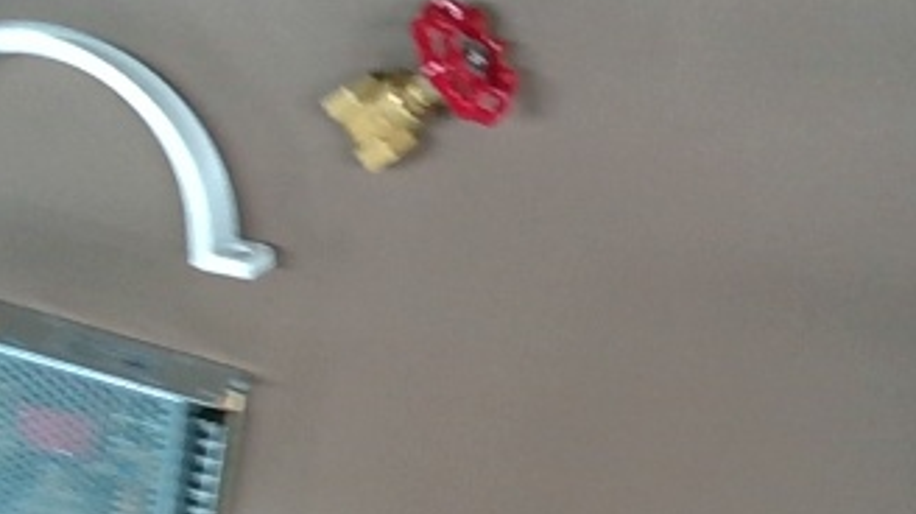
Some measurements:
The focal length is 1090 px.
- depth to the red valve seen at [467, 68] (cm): 40
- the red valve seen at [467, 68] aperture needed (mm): 49
